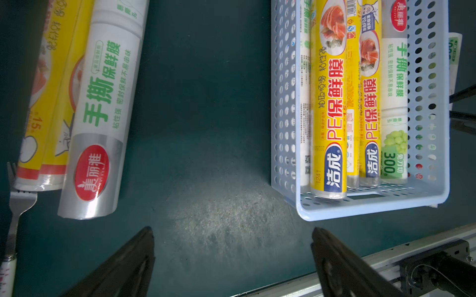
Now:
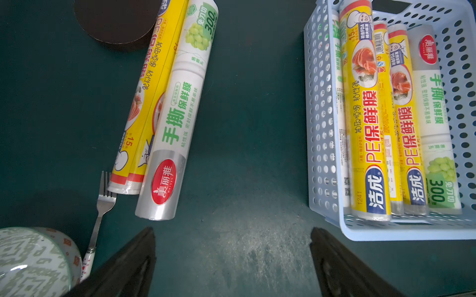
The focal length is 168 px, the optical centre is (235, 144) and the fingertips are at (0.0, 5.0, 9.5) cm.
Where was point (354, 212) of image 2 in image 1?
[312, 191]
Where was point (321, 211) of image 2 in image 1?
[281, 190]
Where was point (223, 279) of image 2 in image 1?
[181, 264]
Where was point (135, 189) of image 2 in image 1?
[56, 184]
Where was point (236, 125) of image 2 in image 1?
[189, 99]
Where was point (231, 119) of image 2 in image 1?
[183, 91]
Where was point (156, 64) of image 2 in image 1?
[64, 13]
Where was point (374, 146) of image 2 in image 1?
[336, 122]
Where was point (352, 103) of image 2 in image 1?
[317, 74]
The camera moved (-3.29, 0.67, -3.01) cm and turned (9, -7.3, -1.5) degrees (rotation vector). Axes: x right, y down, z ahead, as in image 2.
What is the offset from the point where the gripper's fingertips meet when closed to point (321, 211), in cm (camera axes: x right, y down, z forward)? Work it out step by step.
In image 1: (281, 190)
Lens distortion: small
Corrected for the turn = (281, 190) rotated by (-9, 7.3, 1.5) degrees = (307, 225)
Disparity in x = 307 - 321 = -14 px
Pixels from centre = 307 - 235 = 72 px
Depth = (focal length · move right - pixels from centre · move ahead) / disparity = (168 · (-3.29) - 72 · (-3.01)) / (-14) = (-552.72 - (-216.72)) / (-14) = -336 / (-14) = 24.0 cm
Right of the camera ≈ 12.3 cm
Down from the camera ≈ 9.0 cm
Offset = (right, down, depth) - fingertips = (12.3, 9.0, 24.0) - (0.0, 5.0, 9.5) = (12.3, 4.0, 14.5) cm
Is that point where the fingertips would close? no
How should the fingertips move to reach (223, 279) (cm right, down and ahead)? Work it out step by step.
In image 1: (181, 264)
Lens distortion: small
Corrected for the turn = (181, 264) rotated by (-9, 7.3, 1.5) degrees = (194, 302)
Disparity in x = 194 - 223 = -29 px
Pixels from centre = 194 - 235 = -41 px
Depth = (focal length · move right - pixels from centre · move ahead) / disparity = (168 · (-3.29) - (-41) · (-3.01)) / (-29) = (-552.72 - 123.41) / (-29) = -676.13 / (-29) = 23.3 cm
Right of the camera ≈ -1.6 cm
Down from the camera ≈ 17.6 cm
Offset = (right, down, depth) - fingertips = (-1.6, 17.6, 23.3) - (0.0, 5.0, 9.5) = (-1.6, 12.6, 13.8) cm
Is that point where the fingertips would close? no
